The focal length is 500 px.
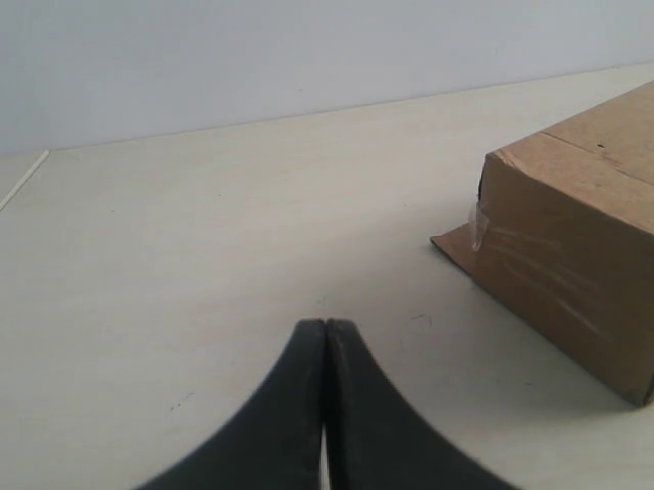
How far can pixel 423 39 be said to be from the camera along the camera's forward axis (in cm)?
60.2

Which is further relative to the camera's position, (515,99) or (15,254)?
(515,99)

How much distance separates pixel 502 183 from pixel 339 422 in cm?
24.9

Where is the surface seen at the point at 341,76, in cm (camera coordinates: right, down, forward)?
(2.1, -18.1, 62.2)

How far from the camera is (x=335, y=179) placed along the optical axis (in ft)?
1.663

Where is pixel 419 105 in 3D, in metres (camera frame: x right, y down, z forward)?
(0.117, -0.145, 0.626)

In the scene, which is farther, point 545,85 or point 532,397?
point 545,85

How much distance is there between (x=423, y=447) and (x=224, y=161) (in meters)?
0.528

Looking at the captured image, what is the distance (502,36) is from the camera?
609 mm

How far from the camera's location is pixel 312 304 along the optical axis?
364mm

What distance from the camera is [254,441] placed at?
0.226ft

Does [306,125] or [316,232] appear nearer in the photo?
[316,232]

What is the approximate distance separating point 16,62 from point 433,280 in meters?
0.529

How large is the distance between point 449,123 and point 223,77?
0.898ft

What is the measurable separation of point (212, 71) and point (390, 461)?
596mm

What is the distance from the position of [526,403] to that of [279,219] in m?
0.257

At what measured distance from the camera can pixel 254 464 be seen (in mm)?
63

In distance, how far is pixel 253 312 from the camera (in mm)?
365

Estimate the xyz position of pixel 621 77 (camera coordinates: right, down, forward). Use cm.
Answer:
(35.9, -17.6, 61.5)

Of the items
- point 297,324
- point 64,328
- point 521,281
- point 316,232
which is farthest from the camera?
point 316,232

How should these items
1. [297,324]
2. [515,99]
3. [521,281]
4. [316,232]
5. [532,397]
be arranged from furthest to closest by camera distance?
1. [515,99]
2. [316,232]
3. [297,324]
4. [521,281]
5. [532,397]

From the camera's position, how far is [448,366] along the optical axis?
305 mm

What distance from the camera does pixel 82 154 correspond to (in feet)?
2.081
